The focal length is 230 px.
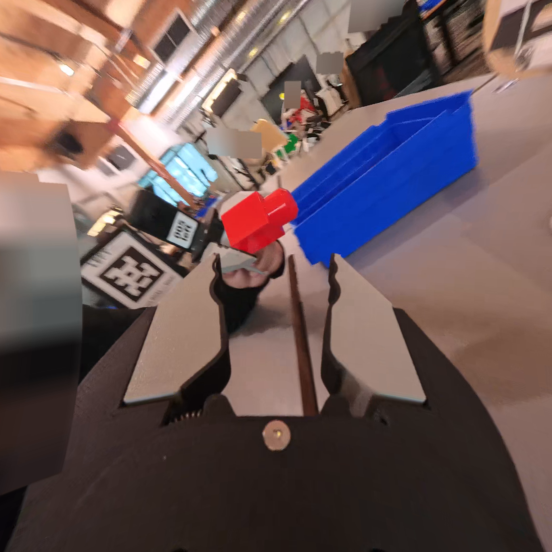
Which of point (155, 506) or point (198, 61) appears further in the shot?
point (198, 61)

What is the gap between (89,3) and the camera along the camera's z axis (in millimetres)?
2788

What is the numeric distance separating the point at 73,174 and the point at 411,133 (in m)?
5.87

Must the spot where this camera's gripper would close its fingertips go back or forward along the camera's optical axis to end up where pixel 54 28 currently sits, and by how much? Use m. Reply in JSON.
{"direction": "forward", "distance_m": 2.502}

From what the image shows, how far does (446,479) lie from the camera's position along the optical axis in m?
0.04

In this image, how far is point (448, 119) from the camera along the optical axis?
29.8cm

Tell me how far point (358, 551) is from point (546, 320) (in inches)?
9.17

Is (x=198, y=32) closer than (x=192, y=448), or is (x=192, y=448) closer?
(x=192, y=448)

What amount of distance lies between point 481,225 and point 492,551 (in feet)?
1.06

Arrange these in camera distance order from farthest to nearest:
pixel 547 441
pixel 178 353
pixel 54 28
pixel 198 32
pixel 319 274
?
1. pixel 198 32
2. pixel 54 28
3. pixel 319 274
4. pixel 547 441
5. pixel 178 353

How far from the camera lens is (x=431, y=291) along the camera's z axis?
250 mm

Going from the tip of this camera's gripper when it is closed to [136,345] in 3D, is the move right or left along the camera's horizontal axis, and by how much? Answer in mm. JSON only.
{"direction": "left", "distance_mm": 45}

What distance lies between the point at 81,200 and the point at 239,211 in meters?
5.61

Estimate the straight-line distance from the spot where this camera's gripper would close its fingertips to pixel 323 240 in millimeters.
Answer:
233

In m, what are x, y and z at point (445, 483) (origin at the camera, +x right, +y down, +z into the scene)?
(0.032, 0.039, 0.043)

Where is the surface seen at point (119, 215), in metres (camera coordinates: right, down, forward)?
(-1.255, -0.483, 1.857)

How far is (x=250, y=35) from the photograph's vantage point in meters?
4.69

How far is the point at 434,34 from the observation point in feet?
12.51

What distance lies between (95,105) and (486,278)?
18.641ft

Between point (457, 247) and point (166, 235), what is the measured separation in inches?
13.59

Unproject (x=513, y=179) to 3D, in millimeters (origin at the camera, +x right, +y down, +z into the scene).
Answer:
(289, -117, 281)

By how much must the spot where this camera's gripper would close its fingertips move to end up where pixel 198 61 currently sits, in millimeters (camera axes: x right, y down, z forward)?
(-1531, -4206, 4407)

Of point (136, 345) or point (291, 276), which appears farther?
point (291, 276)

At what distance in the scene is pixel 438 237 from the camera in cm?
29.5

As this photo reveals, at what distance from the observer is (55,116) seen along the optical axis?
3.50 m

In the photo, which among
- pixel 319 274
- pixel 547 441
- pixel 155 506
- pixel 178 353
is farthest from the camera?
pixel 319 274

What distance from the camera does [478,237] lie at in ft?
0.85
